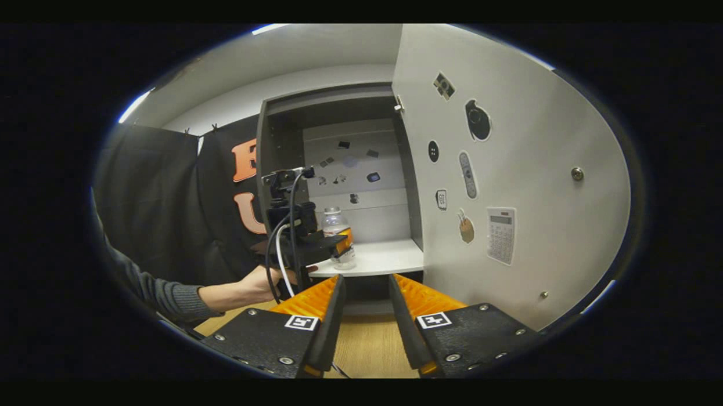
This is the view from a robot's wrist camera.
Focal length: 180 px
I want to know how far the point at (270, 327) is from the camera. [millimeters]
52 mm
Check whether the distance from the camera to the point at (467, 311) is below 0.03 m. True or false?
False
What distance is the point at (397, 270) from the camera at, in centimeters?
44.5 cm
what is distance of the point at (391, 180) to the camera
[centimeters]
73.5 cm
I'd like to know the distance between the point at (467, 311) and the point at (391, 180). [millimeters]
700 mm
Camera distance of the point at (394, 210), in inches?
29.2 in
